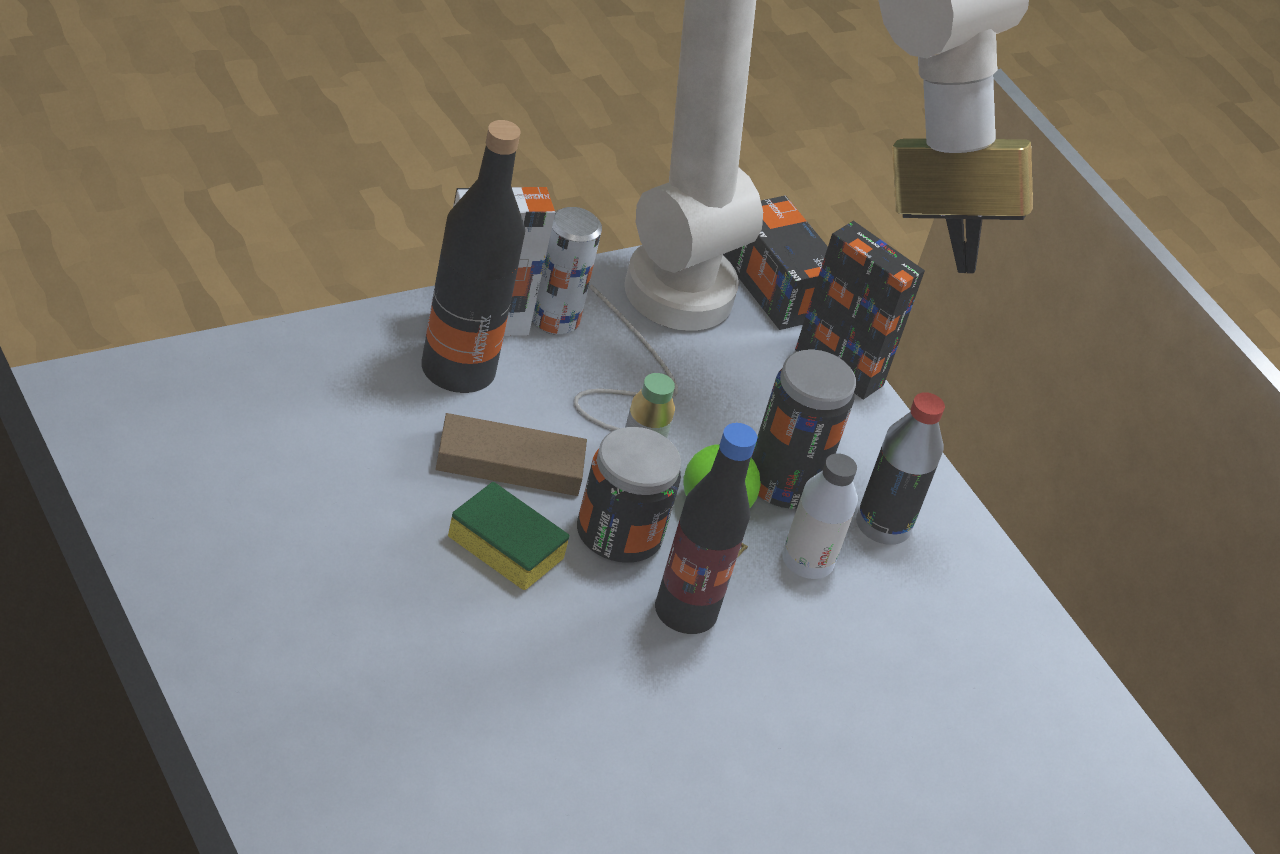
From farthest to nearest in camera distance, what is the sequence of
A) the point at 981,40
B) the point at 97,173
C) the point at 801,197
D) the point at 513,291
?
1. the point at 801,197
2. the point at 97,173
3. the point at 513,291
4. the point at 981,40

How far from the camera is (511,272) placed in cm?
233.8

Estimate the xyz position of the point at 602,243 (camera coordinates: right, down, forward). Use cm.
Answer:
(-5.9, -28.8, 382.4)

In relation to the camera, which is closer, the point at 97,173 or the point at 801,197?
the point at 97,173

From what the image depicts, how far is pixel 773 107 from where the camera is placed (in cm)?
417.5

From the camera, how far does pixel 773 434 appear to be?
2341 mm

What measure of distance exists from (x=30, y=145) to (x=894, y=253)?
69.31 inches

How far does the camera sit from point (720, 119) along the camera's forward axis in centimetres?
242.0

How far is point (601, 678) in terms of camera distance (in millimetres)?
2194

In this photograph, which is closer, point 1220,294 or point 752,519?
point 752,519

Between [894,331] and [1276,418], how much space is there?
391mm

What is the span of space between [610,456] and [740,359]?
340mm

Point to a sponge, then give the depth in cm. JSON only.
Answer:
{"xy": [508, 535], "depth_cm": 225.2}

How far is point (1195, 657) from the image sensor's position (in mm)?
2627

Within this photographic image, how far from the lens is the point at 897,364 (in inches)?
118.78

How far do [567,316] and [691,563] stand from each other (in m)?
0.402

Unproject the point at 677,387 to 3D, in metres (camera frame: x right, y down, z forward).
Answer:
(0.038, -0.040, 2.487)

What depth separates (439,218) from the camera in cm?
379.1
